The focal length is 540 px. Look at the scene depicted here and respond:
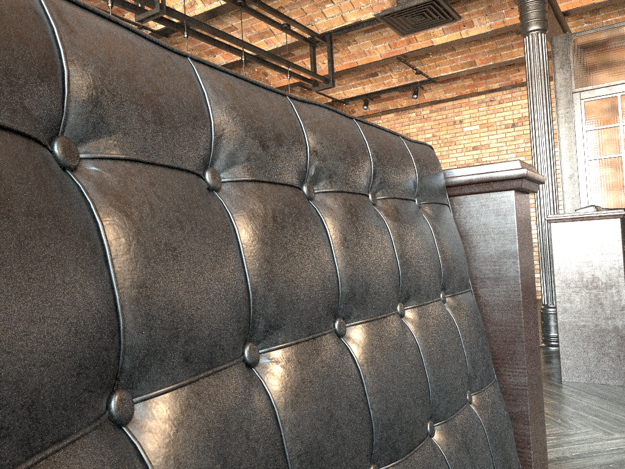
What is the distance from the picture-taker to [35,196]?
0.30 meters

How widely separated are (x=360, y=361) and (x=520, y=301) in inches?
21.3

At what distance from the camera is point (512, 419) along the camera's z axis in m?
1.07

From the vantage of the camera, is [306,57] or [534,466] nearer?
[534,466]

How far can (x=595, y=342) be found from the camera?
362cm

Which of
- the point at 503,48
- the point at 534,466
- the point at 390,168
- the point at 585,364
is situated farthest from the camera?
the point at 503,48

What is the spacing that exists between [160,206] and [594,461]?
2.60 m

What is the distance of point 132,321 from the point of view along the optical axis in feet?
1.19

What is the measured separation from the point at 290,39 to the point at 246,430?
6.50 m

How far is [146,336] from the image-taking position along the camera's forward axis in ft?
1.22

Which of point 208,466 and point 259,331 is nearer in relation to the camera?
point 208,466

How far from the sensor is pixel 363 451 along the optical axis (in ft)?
1.96

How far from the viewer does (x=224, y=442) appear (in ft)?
1.36

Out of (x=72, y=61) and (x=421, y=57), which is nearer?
(x=72, y=61)

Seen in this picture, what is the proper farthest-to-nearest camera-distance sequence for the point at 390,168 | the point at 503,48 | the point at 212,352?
the point at 503,48, the point at 390,168, the point at 212,352

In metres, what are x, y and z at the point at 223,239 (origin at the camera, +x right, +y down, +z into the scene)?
(-0.08, 0.00, 0.49)

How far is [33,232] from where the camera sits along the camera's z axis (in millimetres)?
289

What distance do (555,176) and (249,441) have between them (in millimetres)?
5063

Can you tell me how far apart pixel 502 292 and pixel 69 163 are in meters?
0.92

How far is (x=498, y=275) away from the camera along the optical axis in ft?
3.57

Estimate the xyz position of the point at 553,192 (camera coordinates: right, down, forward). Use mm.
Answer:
(2181, -379, 4902)

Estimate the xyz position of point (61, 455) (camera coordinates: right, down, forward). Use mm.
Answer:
(-128, 113, 276)

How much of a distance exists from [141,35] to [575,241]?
3.75 m
